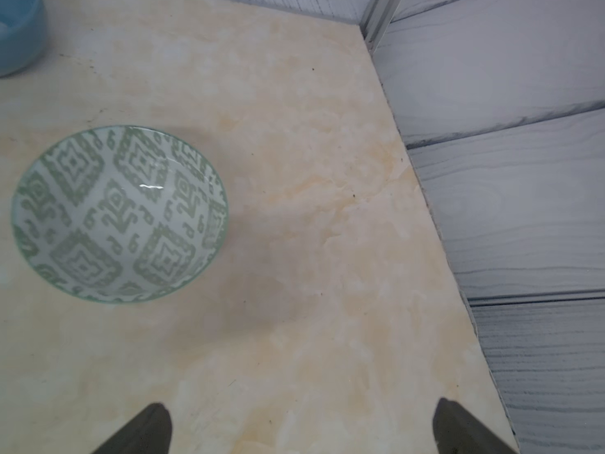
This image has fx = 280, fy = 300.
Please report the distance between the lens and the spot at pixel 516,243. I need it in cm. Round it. 32 cm
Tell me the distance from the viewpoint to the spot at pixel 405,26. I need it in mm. 425 mm
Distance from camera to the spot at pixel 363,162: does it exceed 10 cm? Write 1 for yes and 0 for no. 1
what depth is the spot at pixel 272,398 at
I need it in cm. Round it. 21 cm
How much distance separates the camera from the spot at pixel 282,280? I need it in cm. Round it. 25 cm
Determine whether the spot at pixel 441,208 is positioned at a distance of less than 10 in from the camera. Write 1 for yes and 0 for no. 0
